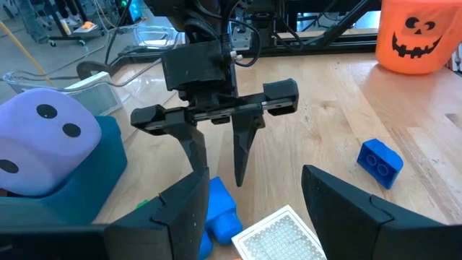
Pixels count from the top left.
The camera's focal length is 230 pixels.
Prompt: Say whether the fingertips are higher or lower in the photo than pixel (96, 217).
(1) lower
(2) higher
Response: 2

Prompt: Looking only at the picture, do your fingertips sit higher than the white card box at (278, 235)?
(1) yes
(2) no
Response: 1

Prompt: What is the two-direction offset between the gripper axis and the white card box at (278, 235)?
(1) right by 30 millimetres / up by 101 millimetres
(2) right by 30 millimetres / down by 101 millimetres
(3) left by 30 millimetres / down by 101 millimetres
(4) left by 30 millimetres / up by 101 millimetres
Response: 2

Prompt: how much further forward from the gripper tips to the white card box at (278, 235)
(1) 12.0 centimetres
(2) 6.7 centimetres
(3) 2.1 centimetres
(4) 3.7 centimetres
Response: 2

